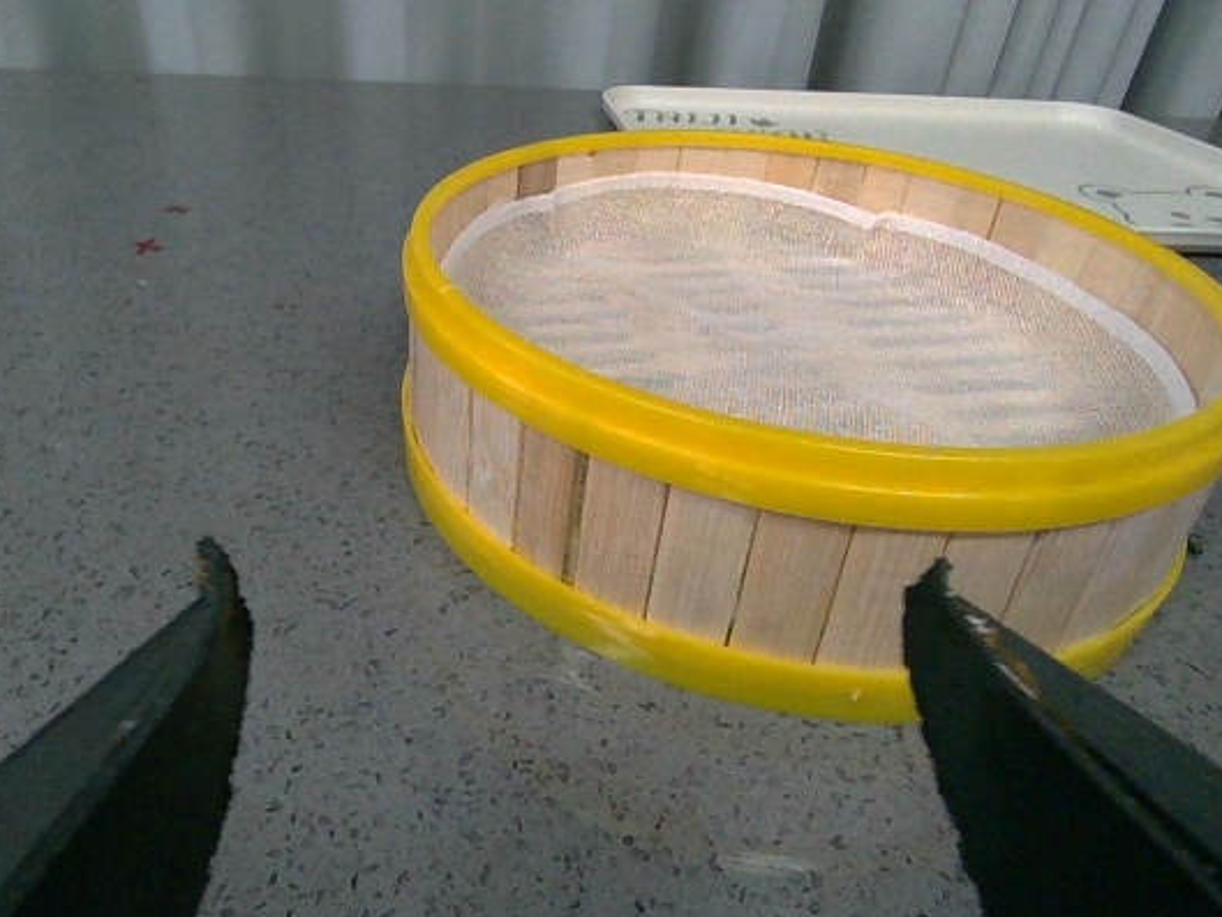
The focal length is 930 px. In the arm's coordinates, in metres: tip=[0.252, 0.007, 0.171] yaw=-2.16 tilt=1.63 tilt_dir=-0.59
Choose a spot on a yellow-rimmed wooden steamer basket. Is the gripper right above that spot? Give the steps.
Yellow-rimmed wooden steamer basket: pixel (731, 555)
Where the gripper would land: below the picture
Gap right in the picture: about 0.041 m
Gap up in the picture: about 0.070 m
Picture right, in the arm's axes = (cos(yaw), sin(yaw)) = (cos(-2.16), sin(-2.16)) = (-0.556, -0.831)
Picture up, in the arm's axes = (-sin(yaw), cos(yaw)) = (0.831, -0.556)
Move = gap right * picture right + gap up * picture up = 0.041 * (-0.556, -0.831) + 0.070 * (0.831, -0.556) = (0.035, -0.073) m
New position = tip + move = (0.252, 0.007) + (0.035, -0.073) = (0.287, -0.066) m
Length of the move = sqrt(0.035^2 + (-0.073)^2) = 0.081 m
Lined up (within 0.02 m)? 0.081 >= 0.02, so no
